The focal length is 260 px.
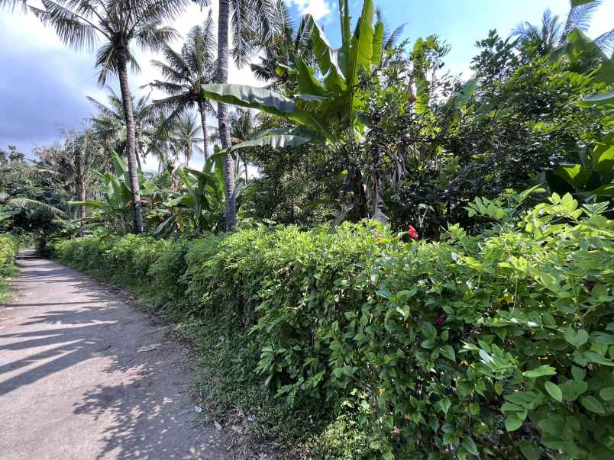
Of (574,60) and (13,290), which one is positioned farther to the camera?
(13,290)

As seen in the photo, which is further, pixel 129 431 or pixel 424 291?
pixel 129 431

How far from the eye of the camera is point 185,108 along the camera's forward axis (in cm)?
1723

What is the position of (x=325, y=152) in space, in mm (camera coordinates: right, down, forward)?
(429, -1788, 6070)

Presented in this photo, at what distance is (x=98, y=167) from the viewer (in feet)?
83.8

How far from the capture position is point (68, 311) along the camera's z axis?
6.16 m

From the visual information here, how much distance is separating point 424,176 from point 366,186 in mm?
1075

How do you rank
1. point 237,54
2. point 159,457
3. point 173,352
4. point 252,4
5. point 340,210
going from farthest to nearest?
point 237,54 → point 252,4 → point 340,210 → point 173,352 → point 159,457

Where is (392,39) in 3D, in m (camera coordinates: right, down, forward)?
(4.93, -10.95, 15.16)

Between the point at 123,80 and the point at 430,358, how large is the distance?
44.4ft

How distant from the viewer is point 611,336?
2.61 feet

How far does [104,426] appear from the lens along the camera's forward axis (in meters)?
2.42

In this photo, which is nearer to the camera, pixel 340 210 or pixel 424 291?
pixel 424 291

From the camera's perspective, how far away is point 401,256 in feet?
5.03

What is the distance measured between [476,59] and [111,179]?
1257 cm

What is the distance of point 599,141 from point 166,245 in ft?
25.4

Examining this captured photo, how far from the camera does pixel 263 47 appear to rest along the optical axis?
10.6m

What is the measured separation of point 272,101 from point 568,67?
4.40 m

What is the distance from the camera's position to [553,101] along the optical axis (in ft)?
10.3

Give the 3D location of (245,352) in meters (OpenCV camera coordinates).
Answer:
(-0.71, 1.42, 3.06)

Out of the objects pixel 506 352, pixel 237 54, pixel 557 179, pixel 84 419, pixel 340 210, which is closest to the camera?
pixel 506 352

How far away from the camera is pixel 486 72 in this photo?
3.69m

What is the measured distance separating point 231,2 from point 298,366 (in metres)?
9.68
